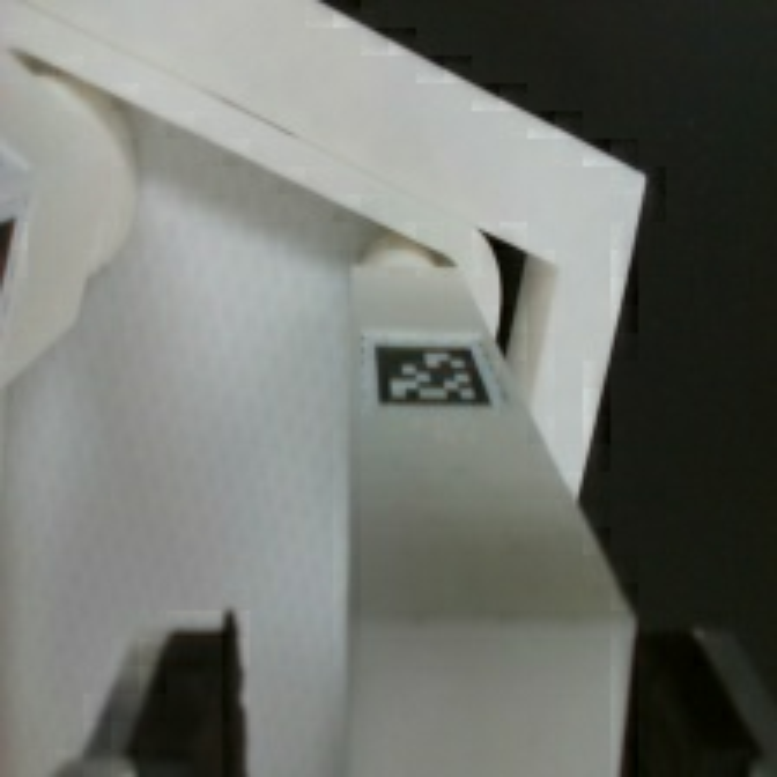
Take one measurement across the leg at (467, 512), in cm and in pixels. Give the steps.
Real size ~ 3.0 cm
Edge pixels: (355, 511), (580, 514)
Apparent size = sqrt((580 - 355)**2 + (514 - 511)**2) = 225 px
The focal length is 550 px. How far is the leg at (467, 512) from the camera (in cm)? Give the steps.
Distance = focal length * real size / apparent size = 550 * 3.0 / 225 = 7.3 cm
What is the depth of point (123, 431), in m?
0.186
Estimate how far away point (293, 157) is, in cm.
15.0
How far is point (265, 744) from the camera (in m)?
0.209
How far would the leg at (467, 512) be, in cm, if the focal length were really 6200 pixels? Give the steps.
Distance = focal length * real size / apparent size = 6200 * 3.0 / 225 = 82.7 cm
